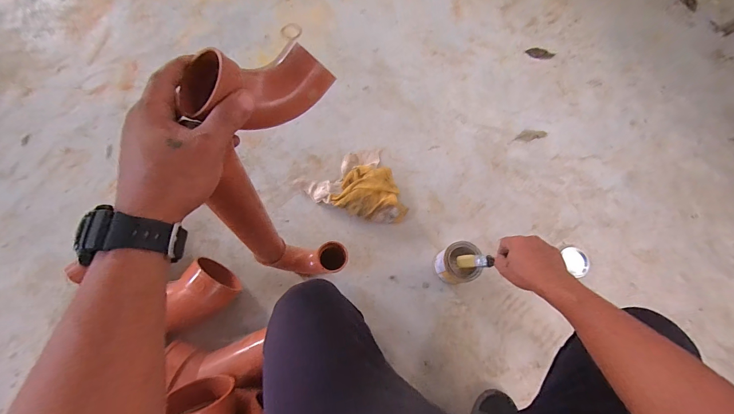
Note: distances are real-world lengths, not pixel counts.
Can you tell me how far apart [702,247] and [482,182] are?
0.59m

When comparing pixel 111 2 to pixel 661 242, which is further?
pixel 111 2

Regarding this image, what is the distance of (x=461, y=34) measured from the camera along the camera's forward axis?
1006 mm

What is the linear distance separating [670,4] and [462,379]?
53.13 inches

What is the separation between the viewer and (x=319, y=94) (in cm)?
32.9

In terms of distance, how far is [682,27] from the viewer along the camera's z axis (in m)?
0.97

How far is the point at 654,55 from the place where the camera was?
3.111 feet

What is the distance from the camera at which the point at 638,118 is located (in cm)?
93.5

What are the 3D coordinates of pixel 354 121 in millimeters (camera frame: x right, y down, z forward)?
(-36, -240, 889)

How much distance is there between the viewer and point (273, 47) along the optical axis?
95.4 cm

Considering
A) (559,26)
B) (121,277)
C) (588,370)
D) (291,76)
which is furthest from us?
(559,26)

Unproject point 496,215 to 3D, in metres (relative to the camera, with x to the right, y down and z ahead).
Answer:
(0.333, 0.021, 0.816)

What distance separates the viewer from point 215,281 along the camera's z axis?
67.0cm

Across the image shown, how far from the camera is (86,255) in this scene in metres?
0.22

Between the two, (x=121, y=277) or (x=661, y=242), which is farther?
(x=661, y=242)

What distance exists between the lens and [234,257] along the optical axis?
0.79m

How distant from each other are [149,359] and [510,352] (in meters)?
0.73

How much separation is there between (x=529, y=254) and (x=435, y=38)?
78.6 cm

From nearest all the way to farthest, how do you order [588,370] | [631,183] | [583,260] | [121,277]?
[121,277] < [588,370] < [583,260] < [631,183]

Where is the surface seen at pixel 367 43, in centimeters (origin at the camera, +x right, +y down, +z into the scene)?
(0.1, -50.0, 97.2)

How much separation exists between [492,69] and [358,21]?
1.444 ft

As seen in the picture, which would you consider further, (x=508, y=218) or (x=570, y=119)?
(x=570, y=119)

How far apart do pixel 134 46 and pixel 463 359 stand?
49.98 inches
